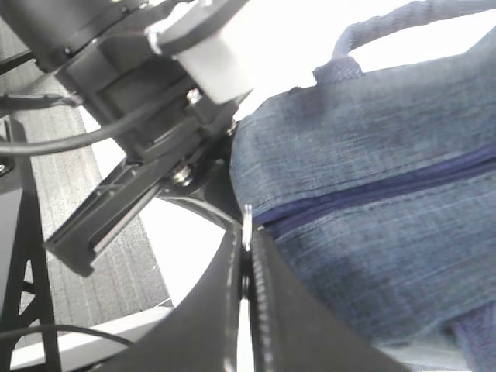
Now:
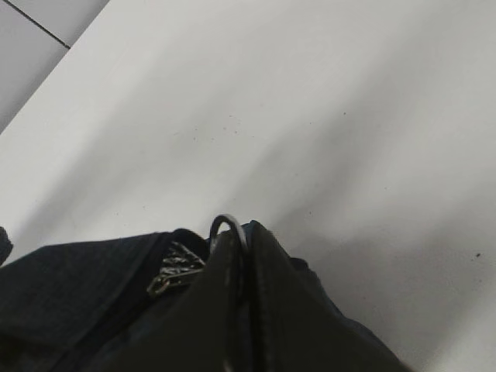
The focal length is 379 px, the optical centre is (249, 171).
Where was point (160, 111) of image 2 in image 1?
out of view
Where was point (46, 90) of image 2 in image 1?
out of view
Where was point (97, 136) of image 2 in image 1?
out of view
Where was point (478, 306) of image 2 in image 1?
out of view
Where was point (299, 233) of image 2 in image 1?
out of view
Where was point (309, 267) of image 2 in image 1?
out of view
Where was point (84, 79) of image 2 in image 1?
out of view
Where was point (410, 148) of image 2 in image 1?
out of view
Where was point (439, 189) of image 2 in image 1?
out of view
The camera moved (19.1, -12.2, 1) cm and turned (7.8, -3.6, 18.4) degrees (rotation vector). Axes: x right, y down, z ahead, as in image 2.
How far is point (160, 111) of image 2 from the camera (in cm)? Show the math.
Match in image 1: out of view, so can't triangulate
Depth by eye ≈ 44.2 cm
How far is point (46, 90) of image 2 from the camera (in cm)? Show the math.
Match in image 1: out of view, so can't triangulate
Depth by eye ≈ 60.4 cm
